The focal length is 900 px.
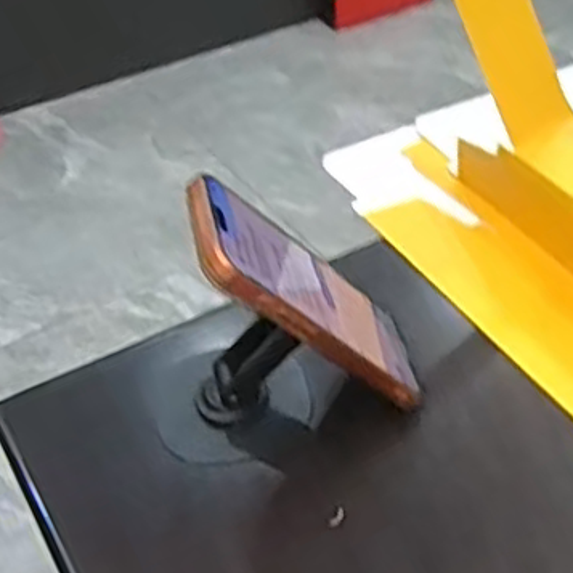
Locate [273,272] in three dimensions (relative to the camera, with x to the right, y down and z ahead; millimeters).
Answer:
(-6, -7, 444)

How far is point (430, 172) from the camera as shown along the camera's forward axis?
69.3 centimetres

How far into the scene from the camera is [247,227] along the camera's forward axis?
464mm

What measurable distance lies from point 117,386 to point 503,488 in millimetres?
231

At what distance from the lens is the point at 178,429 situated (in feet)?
1.681

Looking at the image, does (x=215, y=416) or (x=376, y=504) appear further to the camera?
(x=215, y=416)

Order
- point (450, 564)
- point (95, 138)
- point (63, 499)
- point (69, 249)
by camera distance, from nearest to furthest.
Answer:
point (450, 564) → point (63, 499) → point (69, 249) → point (95, 138)

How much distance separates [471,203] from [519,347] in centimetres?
16.5

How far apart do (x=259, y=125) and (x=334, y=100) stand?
0.720 feet

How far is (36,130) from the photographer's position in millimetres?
2412

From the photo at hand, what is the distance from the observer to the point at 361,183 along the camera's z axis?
67.8 cm

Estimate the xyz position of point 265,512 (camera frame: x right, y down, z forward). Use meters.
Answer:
(-0.011, 0.118, 0.470)

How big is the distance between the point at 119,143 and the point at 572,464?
203.8 cm

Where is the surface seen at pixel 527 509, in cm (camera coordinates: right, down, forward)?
(12.3, 11.4, 45.1)

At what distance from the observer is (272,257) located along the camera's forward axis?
1.494 ft

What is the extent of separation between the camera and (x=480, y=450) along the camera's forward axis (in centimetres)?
47.8

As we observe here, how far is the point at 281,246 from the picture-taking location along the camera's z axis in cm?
47.4

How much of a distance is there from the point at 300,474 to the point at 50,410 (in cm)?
15.8

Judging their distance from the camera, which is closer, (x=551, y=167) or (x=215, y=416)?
(x=215, y=416)

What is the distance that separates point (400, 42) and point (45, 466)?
2.146 m

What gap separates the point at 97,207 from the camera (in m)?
2.080

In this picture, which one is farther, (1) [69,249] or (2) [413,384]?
(1) [69,249]

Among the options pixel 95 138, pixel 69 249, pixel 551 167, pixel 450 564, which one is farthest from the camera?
pixel 95 138
